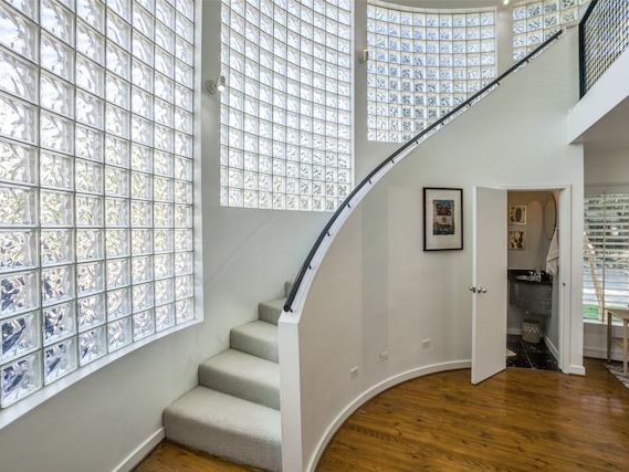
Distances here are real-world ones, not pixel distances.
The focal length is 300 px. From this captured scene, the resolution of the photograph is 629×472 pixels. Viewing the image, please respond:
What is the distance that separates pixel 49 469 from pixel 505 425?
294 cm

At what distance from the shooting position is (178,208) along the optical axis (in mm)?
2394

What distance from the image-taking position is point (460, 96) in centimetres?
401

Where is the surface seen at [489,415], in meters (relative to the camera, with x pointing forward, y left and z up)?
(2.49, -1.46, -1.49)

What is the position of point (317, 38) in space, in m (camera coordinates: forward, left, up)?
(3.58, -0.04, 2.33)

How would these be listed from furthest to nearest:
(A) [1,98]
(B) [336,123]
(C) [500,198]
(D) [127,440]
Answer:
(B) [336,123], (C) [500,198], (D) [127,440], (A) [1,98]

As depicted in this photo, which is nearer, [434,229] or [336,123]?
[434,229]

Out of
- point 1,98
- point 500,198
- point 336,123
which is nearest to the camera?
point 1,98

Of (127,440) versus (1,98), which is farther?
(127,440)

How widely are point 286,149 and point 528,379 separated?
3.49 meters

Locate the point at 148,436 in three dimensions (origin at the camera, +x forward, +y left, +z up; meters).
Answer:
(2.08, 1.11, -1.35)

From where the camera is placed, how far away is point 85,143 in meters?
1.75

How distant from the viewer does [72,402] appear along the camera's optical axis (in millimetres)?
1619

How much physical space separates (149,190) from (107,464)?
1692mm

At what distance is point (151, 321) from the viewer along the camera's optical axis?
7.21 ft

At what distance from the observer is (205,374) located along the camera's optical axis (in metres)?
2.44

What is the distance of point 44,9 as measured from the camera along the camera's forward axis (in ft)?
5.05

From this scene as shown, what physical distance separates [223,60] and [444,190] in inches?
97.8

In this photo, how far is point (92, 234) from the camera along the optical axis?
5.92 feet

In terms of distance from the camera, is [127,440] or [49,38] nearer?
[49,38]

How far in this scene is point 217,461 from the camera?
2.04 m

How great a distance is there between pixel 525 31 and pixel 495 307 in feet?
11.9

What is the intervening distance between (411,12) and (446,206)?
9.04 feet
